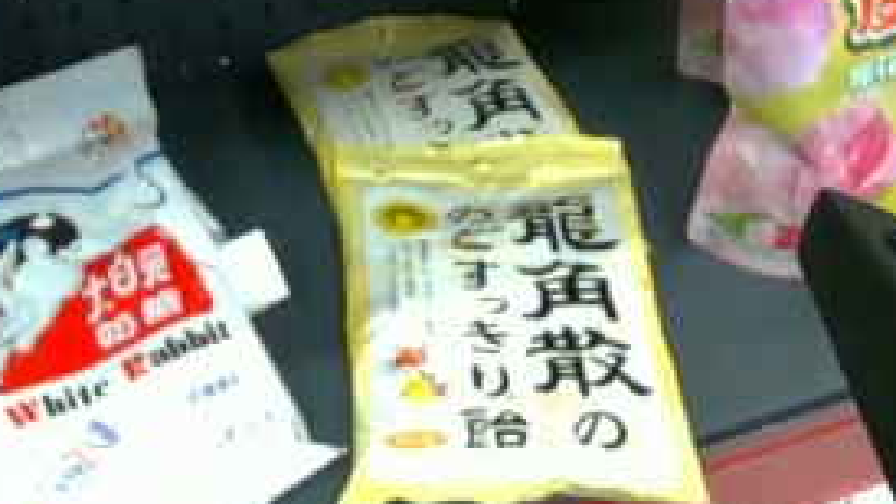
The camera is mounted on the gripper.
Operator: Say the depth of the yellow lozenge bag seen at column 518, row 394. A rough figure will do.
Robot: About 40 cm.
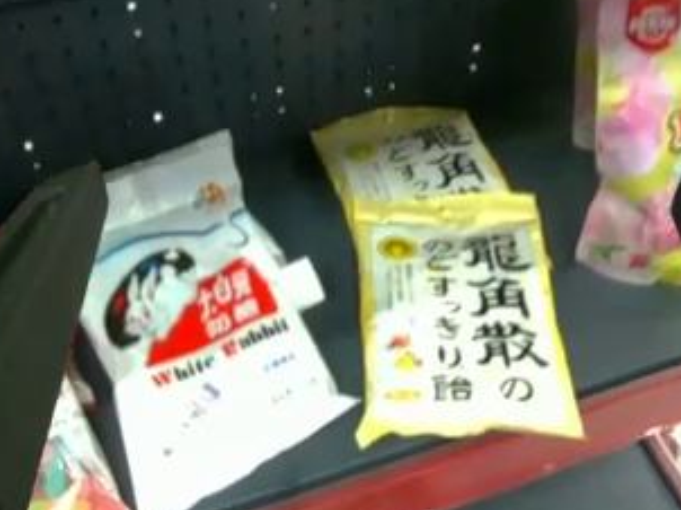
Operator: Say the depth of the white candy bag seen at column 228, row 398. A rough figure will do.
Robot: About 43 cm.
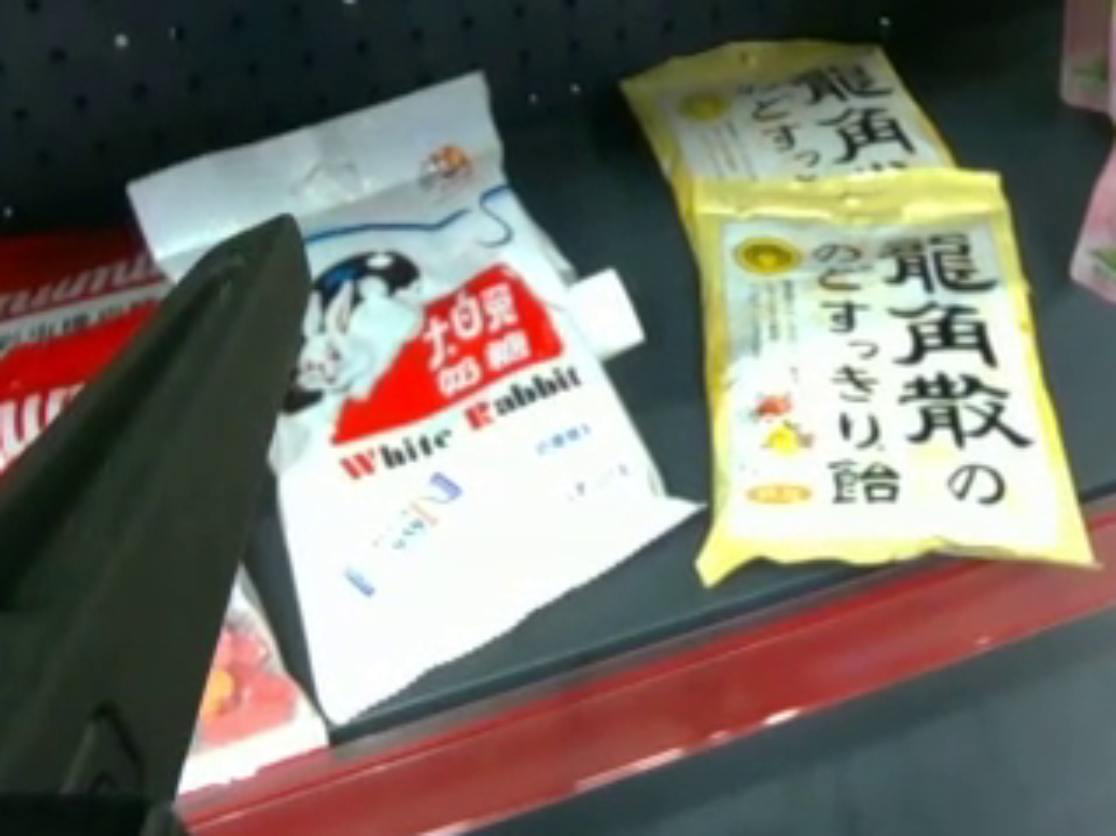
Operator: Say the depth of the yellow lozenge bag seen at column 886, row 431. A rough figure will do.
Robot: About 40 cm.
